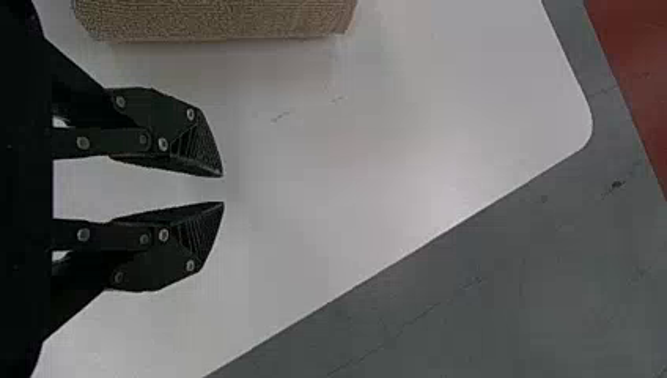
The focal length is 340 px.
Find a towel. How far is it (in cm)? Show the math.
Location: (216, 18)
Endpoints: (81, 21), (350, 21)
Apparent span = 350 - 81 = 269 px
Actual span ~ 16.9 cm
Distance from the camera = focal length * actual span / apparent span = 340 * 16.9 / 269 = 21.4 cm
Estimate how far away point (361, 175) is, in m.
0.269
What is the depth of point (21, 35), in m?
0.097
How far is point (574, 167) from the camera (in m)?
1.508
